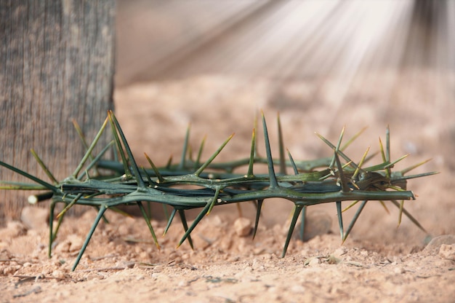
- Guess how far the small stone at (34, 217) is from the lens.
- about 21.6 inches
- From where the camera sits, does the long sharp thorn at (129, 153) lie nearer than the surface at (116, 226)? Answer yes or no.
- yes
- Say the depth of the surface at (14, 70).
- about 21.8 inches
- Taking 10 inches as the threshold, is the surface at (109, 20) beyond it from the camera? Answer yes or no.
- yes
